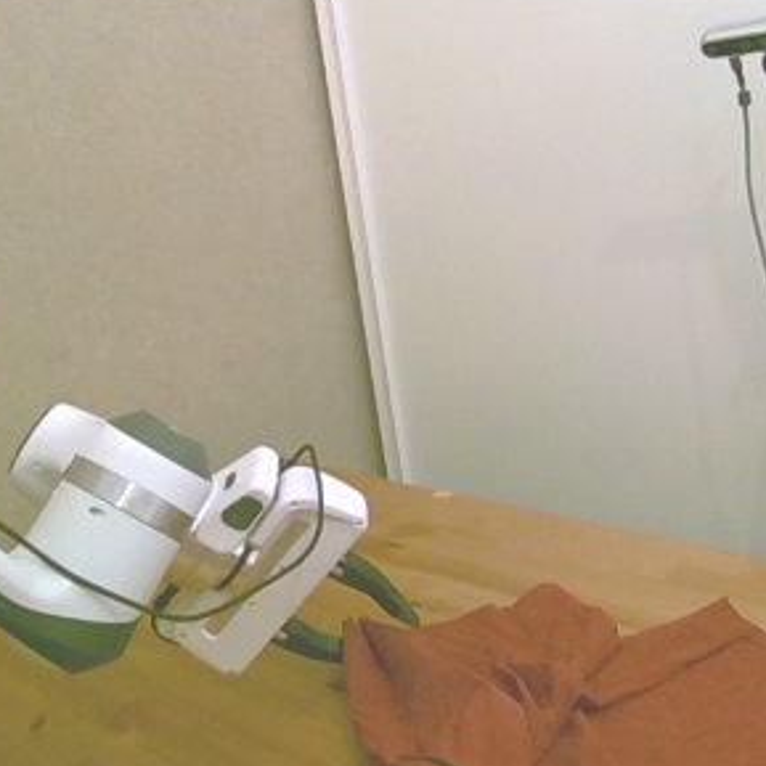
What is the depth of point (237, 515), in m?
0.81
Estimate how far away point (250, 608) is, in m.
0.86
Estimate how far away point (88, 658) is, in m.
0.69
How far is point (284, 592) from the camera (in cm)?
85.5
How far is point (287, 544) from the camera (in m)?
0.84
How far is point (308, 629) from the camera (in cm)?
89.8
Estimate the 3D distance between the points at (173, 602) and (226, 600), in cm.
4.9
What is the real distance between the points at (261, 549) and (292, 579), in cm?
3.8
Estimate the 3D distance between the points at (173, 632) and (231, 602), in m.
0.06
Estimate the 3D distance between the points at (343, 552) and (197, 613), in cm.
13.1
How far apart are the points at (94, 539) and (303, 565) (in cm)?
20.2
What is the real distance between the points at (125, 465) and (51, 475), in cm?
9.4
